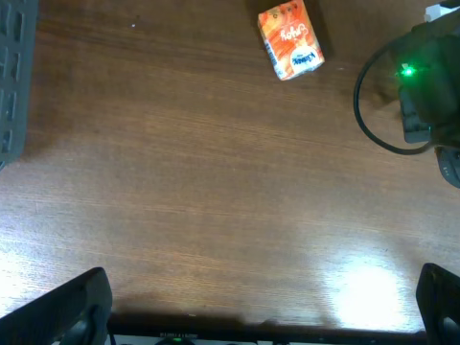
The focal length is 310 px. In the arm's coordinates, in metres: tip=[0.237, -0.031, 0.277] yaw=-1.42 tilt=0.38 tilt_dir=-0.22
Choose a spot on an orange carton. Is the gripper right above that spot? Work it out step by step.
Orange carton: at (286, 27)
Spot straight below the gripper: (230, 176)
Offset right in the picture ≈ 0.058 m
Offset up in the picture ≈ 0.168 m
Picture right, in the arm's axes = (cos(yaw), sin(yaw)) = (cos(-1.42), sin(-1.42)) = (0.150, -0.989)
Picture up, in the arm's axes = (-sin(yaw), cos(yaw)) = (0.989, 0.150)
Move = offset right × picture right + offset up × picture up = 0.058 × (0.150, -0.989) + 0.168 × (0.989, 0.150) = (0.175, -0.032) m
Goal = tip + move = (0.237, -0.031) + (0.175, -0.032) = (0.412, -0.063) m
Length of the move = √(0.175² + (-0.032)²) = 0.178 m
Lined up (within 0.02 m)? 0.178 ≥ 0.02, so no
